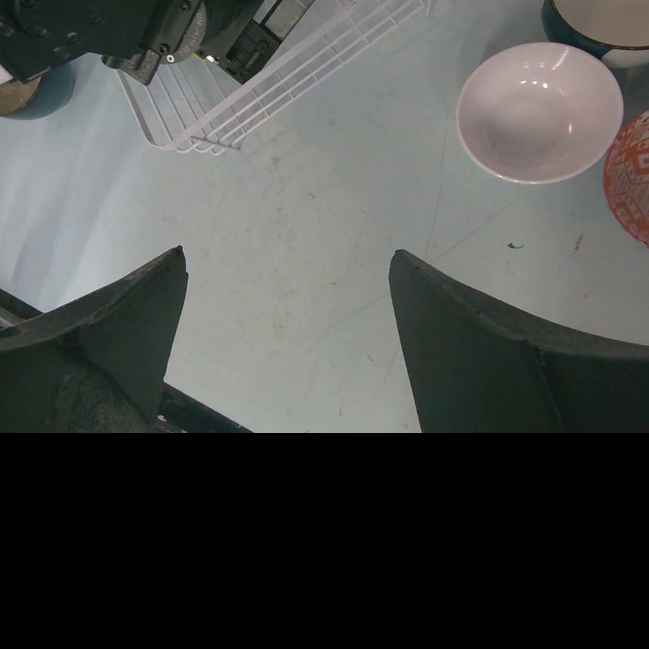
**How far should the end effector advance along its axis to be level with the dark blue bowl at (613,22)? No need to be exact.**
About 24 cm.

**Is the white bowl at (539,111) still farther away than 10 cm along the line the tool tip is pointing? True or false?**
True.

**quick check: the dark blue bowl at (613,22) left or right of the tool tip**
Right.

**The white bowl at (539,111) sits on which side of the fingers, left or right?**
Right.

